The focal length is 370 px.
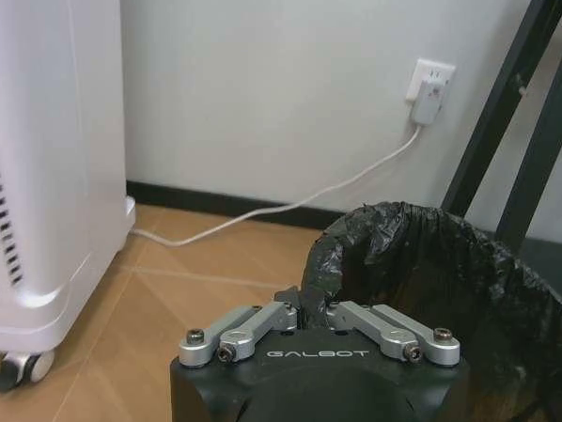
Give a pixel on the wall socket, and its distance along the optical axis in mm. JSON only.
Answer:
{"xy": [434, 73], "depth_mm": 751}

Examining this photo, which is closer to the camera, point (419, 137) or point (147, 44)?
point (147, 44)

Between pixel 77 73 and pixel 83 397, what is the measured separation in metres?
0.405

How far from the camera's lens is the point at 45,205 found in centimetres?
39.7

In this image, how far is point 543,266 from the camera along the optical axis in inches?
31.42

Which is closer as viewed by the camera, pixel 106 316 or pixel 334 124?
pixel 106 316

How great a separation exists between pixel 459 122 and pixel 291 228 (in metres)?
0.454

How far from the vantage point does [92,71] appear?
18.24 inches

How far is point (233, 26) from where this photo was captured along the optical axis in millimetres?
717

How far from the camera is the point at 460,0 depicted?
695mm

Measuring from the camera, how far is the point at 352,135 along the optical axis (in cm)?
82.6

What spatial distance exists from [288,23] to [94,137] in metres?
0.434

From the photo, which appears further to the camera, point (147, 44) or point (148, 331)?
point (147, 44)

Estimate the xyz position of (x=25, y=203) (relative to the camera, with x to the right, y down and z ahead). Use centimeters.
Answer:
(-25.7, -0.8, 37.5)

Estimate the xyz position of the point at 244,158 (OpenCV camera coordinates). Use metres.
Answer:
(-0.083, -0.120, 0.853)

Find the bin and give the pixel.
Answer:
(427,255)

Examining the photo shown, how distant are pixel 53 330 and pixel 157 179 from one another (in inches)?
18.67

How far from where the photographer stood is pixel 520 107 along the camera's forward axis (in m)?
0.795

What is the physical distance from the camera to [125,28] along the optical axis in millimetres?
716
